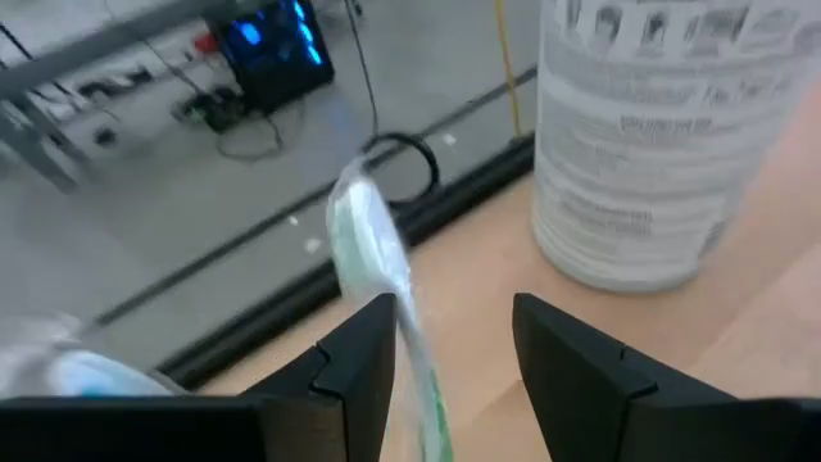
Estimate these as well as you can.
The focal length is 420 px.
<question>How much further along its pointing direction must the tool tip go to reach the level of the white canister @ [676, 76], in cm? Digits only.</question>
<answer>5.0</answer>
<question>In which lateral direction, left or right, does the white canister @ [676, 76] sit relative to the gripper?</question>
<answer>right</answer>
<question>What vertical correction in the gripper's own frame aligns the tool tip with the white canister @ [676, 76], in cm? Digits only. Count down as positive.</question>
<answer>-5.8</answer>
